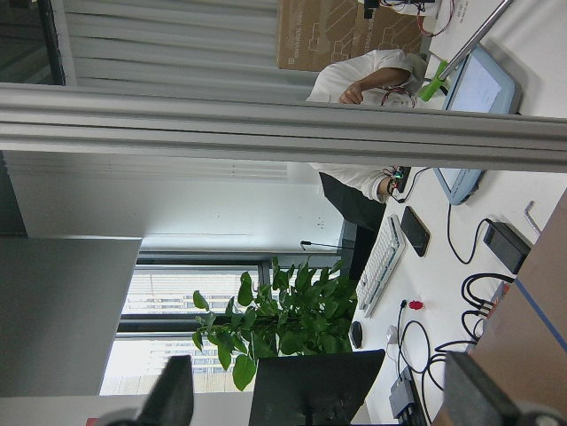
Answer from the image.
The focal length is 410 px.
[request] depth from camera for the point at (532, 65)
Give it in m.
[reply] 0.717 m
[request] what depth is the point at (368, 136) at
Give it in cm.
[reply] 44.7 cm
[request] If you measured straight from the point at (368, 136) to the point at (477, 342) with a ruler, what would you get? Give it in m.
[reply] 0.499 m
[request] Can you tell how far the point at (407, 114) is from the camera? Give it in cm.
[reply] 44.4 cm
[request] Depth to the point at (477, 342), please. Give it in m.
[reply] 0.736 m
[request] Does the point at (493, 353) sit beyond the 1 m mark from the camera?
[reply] No
